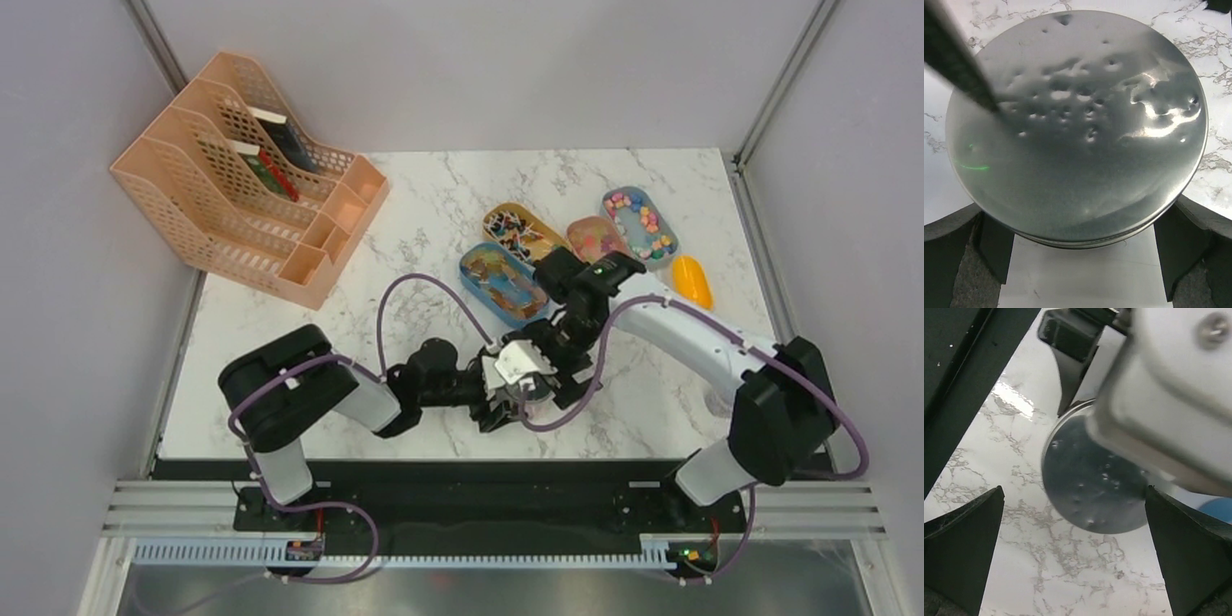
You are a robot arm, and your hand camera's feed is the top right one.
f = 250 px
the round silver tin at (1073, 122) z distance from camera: 76 mm
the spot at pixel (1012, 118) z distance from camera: 78 mm
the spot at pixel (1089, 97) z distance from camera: 79 mm
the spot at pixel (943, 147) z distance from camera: 193 mm
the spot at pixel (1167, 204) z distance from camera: 67 mm
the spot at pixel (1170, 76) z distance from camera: 80 mm
